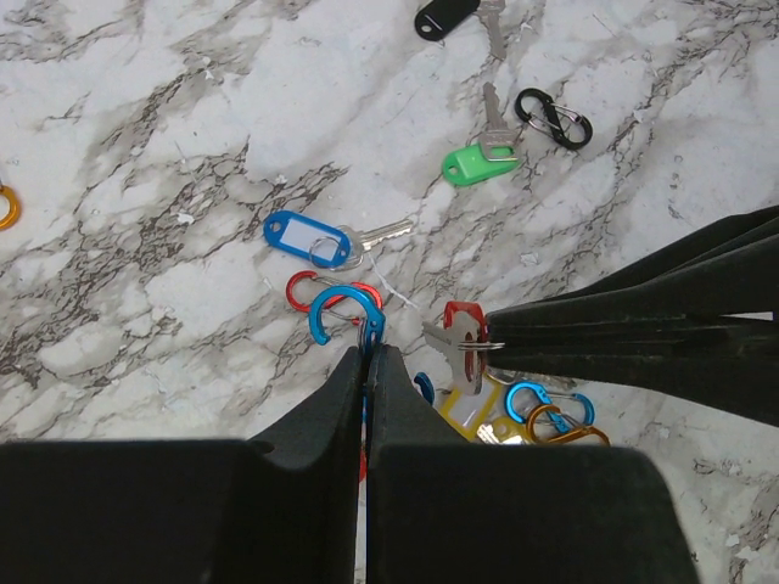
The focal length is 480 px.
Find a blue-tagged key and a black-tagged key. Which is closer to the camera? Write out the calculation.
Blue-tagged key: at (290, 231), depth ≈ 25.9 cm
Black-tagged key: at (440, 24), depth ≈ 29.1 cm
Comparison: 25.9 < 29.1
Closer to the camera: blue-tagged key
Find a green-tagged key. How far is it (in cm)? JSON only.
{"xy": [466, 167], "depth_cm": 27.7}
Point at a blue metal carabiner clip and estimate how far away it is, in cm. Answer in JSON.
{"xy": [371, 331], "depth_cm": 14.5}
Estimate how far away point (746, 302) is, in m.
0.085
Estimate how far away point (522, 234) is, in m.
0.276
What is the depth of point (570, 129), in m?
0.291
